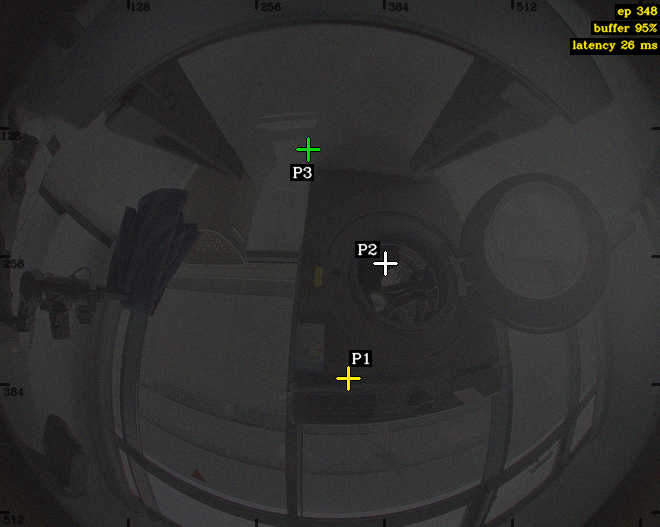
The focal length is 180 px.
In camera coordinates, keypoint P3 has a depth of 61.0 centimeters.
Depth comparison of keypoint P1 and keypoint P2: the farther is keypoint P2.
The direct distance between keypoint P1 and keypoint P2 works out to 47.8 centimeters.
